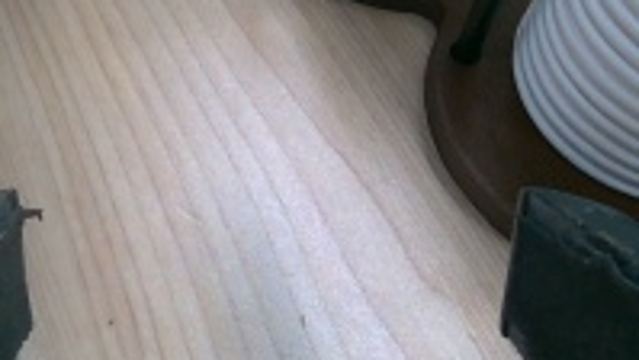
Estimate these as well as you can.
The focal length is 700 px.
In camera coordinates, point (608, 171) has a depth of 181 mm.
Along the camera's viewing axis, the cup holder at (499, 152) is 187 mm out.
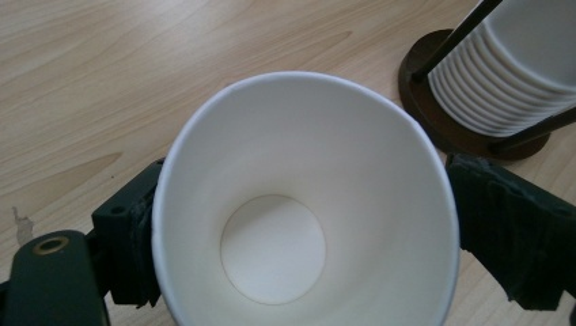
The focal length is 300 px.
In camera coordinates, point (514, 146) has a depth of 169 mm.
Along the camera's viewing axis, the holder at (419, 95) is 190 mm out.
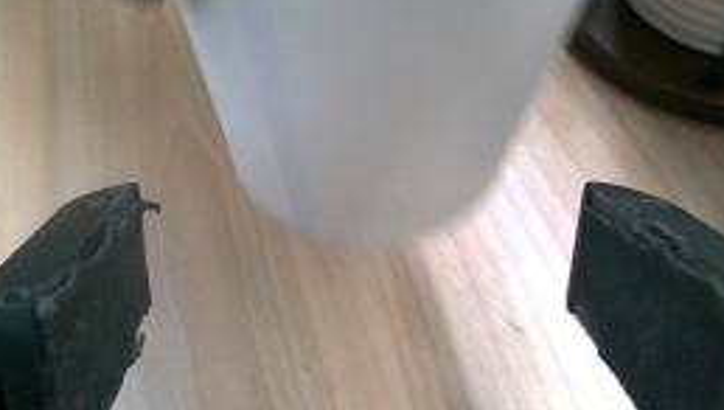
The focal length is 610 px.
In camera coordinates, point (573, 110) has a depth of 202 mm.
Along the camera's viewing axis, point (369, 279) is 183 mm out.
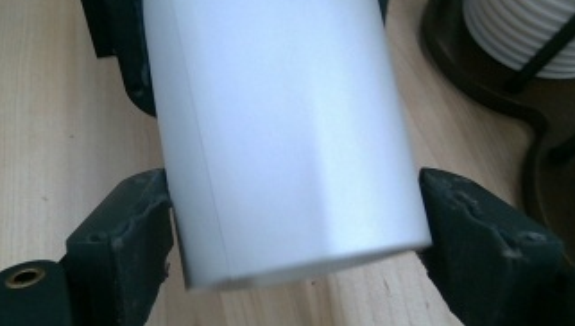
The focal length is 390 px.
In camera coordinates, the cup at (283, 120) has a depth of 73 mm.
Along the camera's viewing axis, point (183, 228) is 79 mm out.
